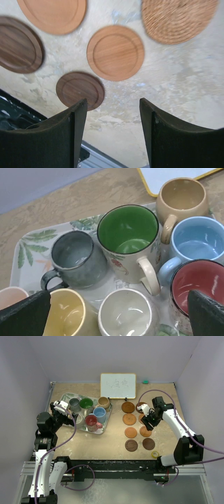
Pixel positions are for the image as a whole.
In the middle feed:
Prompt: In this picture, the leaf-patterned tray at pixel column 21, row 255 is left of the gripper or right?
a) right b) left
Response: b

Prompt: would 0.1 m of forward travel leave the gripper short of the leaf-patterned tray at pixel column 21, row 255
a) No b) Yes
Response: b

